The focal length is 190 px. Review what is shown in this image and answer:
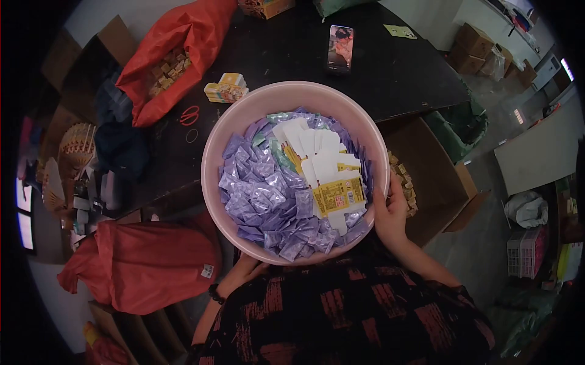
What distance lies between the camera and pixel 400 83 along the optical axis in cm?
50.1

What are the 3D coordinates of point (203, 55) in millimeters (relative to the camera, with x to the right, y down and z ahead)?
(-367, -457, 485)

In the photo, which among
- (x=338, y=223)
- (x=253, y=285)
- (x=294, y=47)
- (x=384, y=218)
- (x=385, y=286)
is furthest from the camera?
(x=294, y=47)

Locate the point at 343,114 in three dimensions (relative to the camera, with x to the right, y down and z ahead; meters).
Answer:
(0.080, -0.141, 0.373)

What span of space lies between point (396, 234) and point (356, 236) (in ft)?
0.24

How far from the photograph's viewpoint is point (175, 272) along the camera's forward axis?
60.4 centimetres

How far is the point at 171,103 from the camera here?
48.8 cm

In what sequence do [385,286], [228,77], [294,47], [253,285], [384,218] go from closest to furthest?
1. [385,286]
2. [253,285]
3. [384,218]
4. [228,77]
5. [294,47]

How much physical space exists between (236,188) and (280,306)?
237 mm

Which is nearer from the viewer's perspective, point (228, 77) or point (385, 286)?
point (385, 286)

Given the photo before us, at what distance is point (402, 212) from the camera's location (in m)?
0.30

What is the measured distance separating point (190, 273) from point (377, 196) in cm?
83.3

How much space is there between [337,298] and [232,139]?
342 millimetres

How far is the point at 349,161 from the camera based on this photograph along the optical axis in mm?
340

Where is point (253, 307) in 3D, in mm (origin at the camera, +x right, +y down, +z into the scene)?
(-66, 162, 194)

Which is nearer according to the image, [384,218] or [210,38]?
[384,218]

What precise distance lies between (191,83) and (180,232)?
2.041 ft

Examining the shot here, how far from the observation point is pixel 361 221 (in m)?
0.34

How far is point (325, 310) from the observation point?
0.18 m

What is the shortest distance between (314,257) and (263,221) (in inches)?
4.48

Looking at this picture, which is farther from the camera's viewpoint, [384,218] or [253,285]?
[384,218]

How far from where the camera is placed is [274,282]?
23.7cm

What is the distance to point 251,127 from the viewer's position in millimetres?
391
